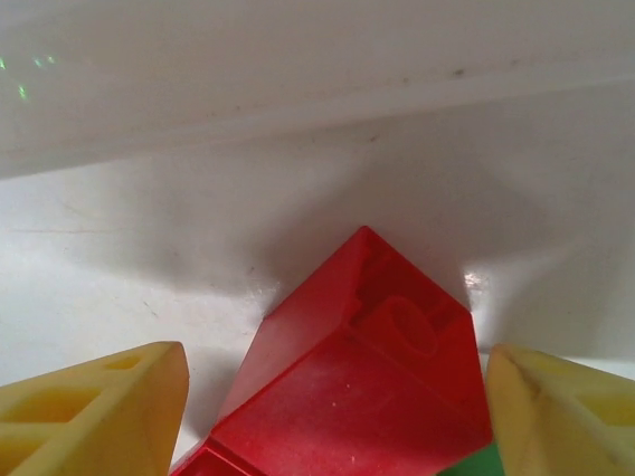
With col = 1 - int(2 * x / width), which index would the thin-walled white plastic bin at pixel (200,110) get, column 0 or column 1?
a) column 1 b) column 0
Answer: a
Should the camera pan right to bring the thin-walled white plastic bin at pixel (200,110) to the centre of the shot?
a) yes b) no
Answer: b
